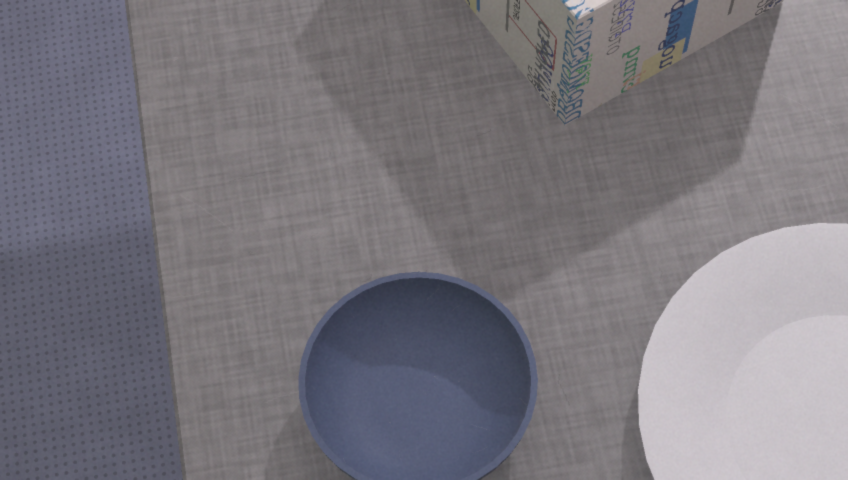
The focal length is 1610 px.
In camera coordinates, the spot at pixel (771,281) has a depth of 76.8 cm.
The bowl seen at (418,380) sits 75.6 cm from the camera.
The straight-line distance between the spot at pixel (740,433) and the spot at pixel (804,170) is 14.8 cm.
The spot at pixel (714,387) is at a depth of 74.9 cm.
